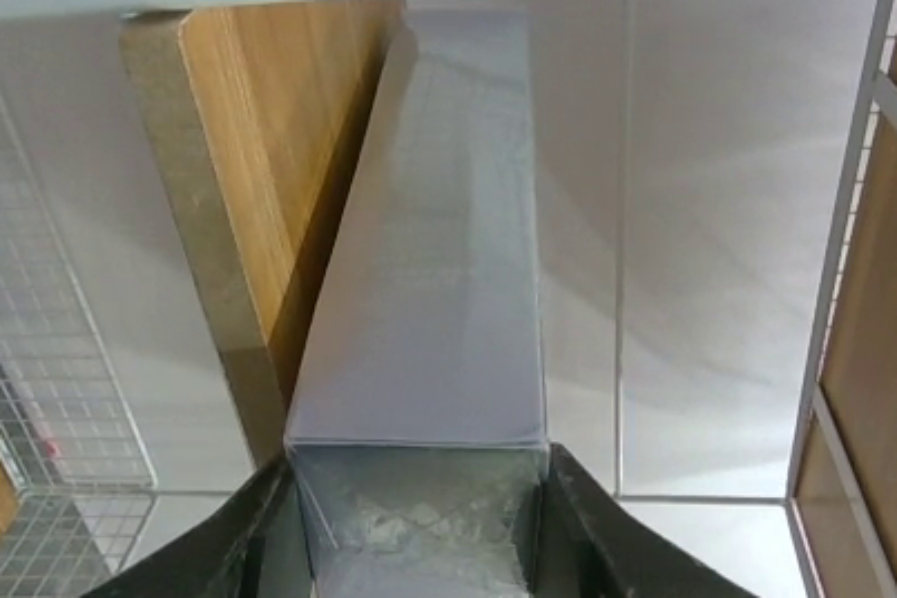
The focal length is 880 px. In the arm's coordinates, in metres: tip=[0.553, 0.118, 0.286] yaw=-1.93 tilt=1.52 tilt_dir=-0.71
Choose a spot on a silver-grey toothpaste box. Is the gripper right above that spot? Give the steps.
Silver-grey toothpaste box: pixel (433, 333)
Where the gripper would land: left of the picture
Error right in the picture: about -0.014 m, ignoring height (the point only appears right of the landing spot because of the viewpoint)
Error up in the picture: about 0.018 m
Picture right, in the arm's axes = (cos(yaw), sin(yaw)) = (cos(-1.93), sin(-1.93)) = (-0.352, -0.936)
Picture up, in the arm's axes = (-sin(yaw), cos(yaw)) = (0.936, -0.352)
Move = error right * picture right + error up * picture up = -0.014 * (-0.352, -0.936) + 0.018 * (0.936, -0.352) = (0.022, 0.007) m
Target = tip + move = (0.553, 0.118) + (0.022, 0.007) = (0.575, 0.125) m
Distance to move = sqrt(0.022^2 + 0.007^2) = 0.023 m
Lined up (within 0.02 m)? 0.023 >= 0.02, so no
